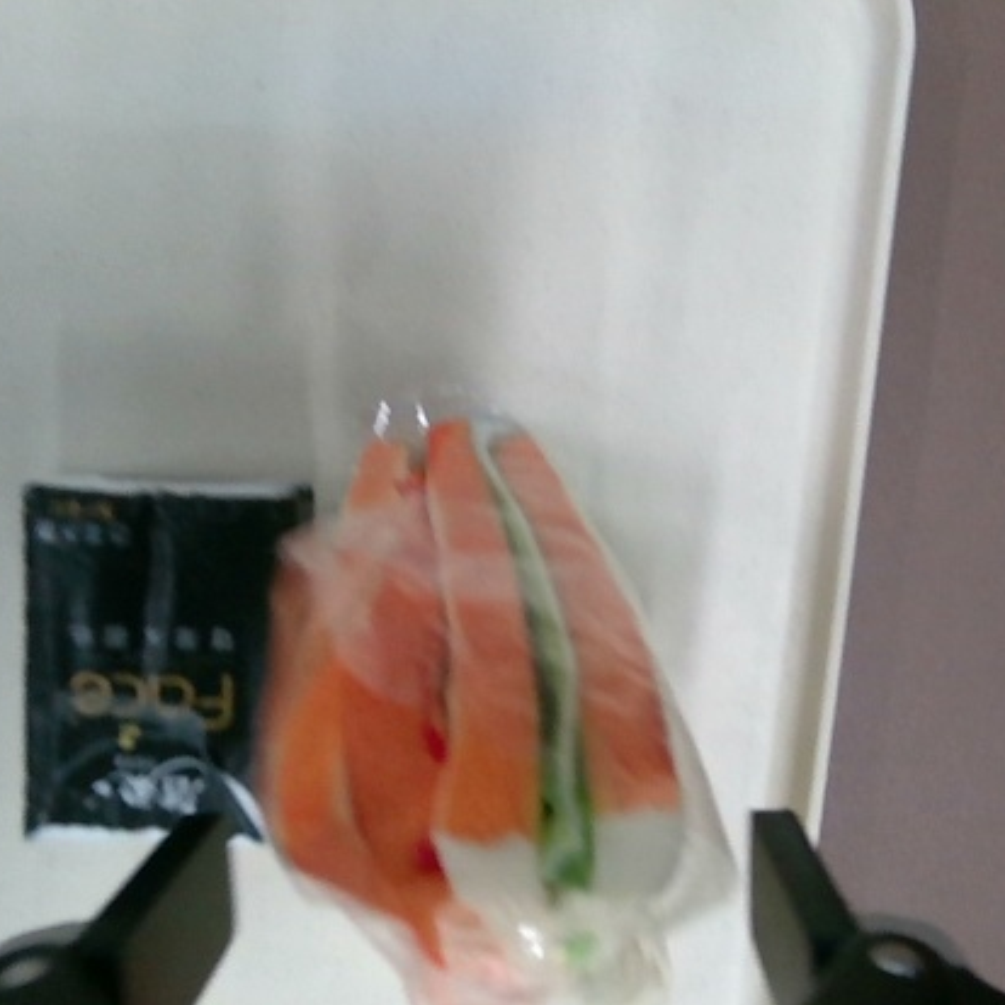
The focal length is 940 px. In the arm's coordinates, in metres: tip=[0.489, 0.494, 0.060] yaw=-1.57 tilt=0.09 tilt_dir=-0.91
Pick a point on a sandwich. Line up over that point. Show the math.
Sandwich: at (486, 746)
Spot straight below the gripper: (498, 824)
Offset right in the image: about -0.001 m
Offset up in the image: about 0.017 m
Image right, in the arm's axes = (cos(yaw), sin(yaw)) = (cos(-1.57), sin(-1.57)) = (0.001, -1.000)
Image up, in the arm's axes = (-sin(yaw), cos(yaw)) = (1.000, 0.001)
Move = offset right * image right + offset up * image up = -0.001 * (0.001, -1.000) + 0.017 * (1.000, 0.001) = (0.017, 0.001) m
Goal = tip + move = (0.489, 0.494) + (0.017, 0.001) = (0.506, 0.495) m
Distance to move = sqrt(0.017^2 + 0.001^2) = 0.017 m
Lined up already (within 0.02 m)? 0.017 < 0.02, so yes
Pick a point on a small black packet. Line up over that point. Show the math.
Small black packet: at (159, 656)
Spot straight below the gripper: (498, 824)
Offset right in the image: about -0.066 m
Offset up in the image: about 0.022 m
Image right, in the arm's axes = (cos(yaw), sin(yaw)) = (cos(-1.57), sin(-1.57)) = (0.001, -1.000)
Image up, in the arm's axes = (-sin(yaw), cos(yaw)) = (1.000, 0.001)
Move = offset right * image right + offset up * image up = -0.066 * (0.001, -1.000) + 0.022 * (1.000, 0.001) = (0.022, 0.066) m
Goal = tip + move = (0.489, 0.494) + (0.022, 0.066) = (0.511, 0.560) m
Distance to move = sqrt(0.022^2 + 0.066^2) = 0.070 m
Lined up already (within 0.02 m)? 0.070 >= 0.02, so no
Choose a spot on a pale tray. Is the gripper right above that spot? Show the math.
Pale tray: at (498, 188)
Spot straight below the gripper: (498, 824)
Offset right in the image: about 0.003 m
Offset up in the image: about 0.119 m
Image right, in the arm's axes = (cos(yaw), sin(yaw)) = (cos(-1.57), sin(-1.57)) = (0.001, -1.000)
Image up, in the arm's axes = (-sin(yaw), cos(yaw)) = (1.000, 0.001)
Move = offset right * image right + offset up * image up = 0.003 * (0.001, -1.000) + 0.119 * (1.000, 0.001) = (0.119, -0.003) m
Goal = tip + move = (0.489, 0.494) + (0.119, -0.003) = (0.608, 0.491) m
Distance to move = sqrt(0.119^2 + (-0.003)^2) = 0.119 m
Lined up (within 0.02 m)? 0.119 >= 0.02, so no
